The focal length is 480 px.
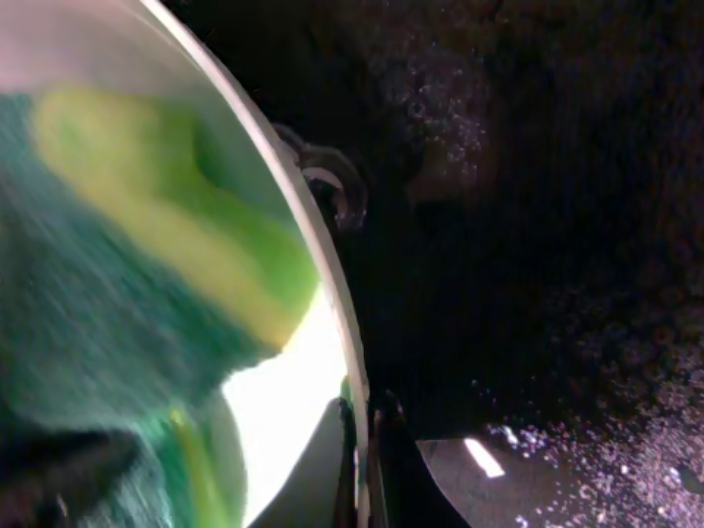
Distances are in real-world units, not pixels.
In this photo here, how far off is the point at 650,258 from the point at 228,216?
72mm

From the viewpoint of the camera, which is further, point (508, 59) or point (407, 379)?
point (407, 379)

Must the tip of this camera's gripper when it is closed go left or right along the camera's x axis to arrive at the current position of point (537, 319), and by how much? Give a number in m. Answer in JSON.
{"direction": "right", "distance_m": 0.032}

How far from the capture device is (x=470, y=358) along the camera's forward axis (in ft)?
0.294

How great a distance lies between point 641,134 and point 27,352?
4.14 inches

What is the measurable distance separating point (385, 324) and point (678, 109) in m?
0.059

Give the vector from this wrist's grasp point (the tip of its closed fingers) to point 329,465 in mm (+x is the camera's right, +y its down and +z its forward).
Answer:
(-3, -6, -27)

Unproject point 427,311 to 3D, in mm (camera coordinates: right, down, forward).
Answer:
(14, 9, 90)

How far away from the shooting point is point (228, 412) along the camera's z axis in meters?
0.111

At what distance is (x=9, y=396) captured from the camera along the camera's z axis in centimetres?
8.3

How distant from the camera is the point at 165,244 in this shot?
85 millimetres

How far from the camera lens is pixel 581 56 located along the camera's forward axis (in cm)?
6.9

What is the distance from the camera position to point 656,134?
0.068m

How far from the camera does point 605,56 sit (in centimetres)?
6.7

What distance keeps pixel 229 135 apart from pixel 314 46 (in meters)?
0.022

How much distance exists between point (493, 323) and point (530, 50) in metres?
0.045

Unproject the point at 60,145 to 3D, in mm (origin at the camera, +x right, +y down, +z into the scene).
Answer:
(-63, -26, 103)

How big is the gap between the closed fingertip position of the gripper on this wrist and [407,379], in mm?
16

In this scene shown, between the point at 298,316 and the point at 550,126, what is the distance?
5.5 cm

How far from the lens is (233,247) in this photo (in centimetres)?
8.8

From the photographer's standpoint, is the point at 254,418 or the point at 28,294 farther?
the point at 254,418

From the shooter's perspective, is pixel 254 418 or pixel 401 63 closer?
pixel 401 63

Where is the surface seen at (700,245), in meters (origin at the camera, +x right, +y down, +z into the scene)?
(0.052, -0.003, 0.070)

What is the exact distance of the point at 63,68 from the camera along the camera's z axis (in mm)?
100
